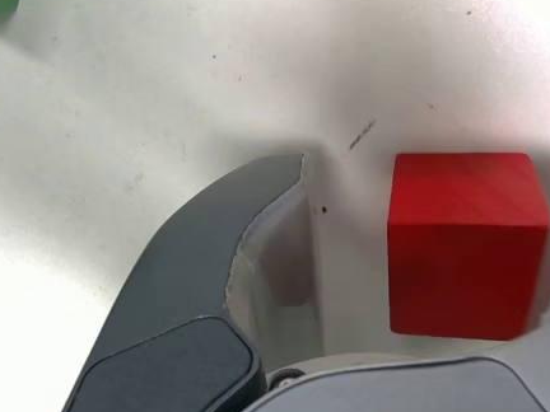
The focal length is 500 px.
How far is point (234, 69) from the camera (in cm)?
15.3
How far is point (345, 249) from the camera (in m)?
0.182
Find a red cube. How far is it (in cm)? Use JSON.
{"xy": [469, 214], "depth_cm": 11.9}
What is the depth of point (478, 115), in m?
0.146
